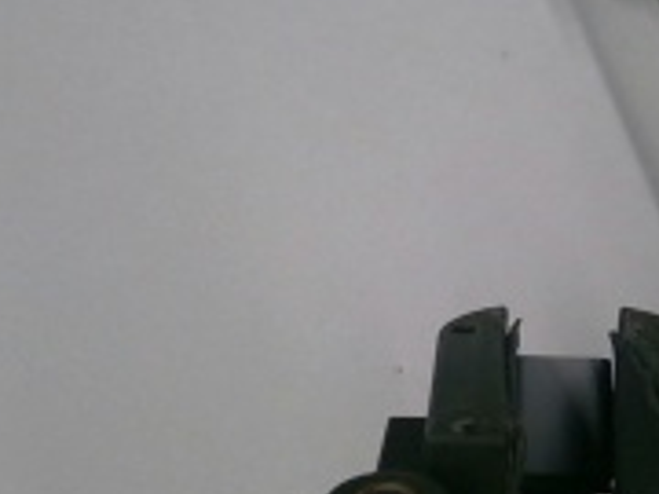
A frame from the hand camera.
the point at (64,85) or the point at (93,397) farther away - the point at (64,85)
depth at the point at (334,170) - 171 mm
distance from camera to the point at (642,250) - 149 mm
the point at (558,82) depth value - 168 mm
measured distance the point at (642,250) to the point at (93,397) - 110 mm
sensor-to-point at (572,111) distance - 165 mm
